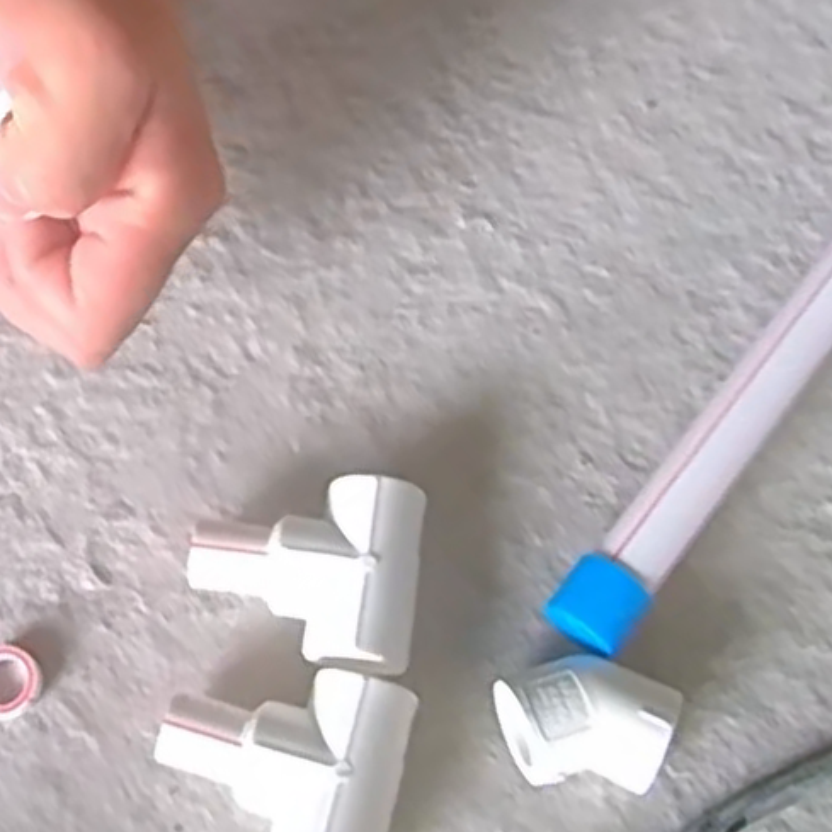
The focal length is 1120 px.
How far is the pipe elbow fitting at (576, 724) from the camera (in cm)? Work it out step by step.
Edges: (493, 706), (682, 706)
True size ≈ 5.2 cm
Size in pixels = 682 - 493 = 189 px
Depth = focal length * true size / size in pixels = 1120 * 5.2 / 189 = 30.8 cm
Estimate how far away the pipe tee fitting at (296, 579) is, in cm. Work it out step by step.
Edges: (186, 576), (418, 576)
True size ≈ 6.9 cm
Size in pixels = 418 - 186 = 232 px
Depth = focal length * true size / size in pixels = 1120 * 6.9 / 232 = 33.3 cm
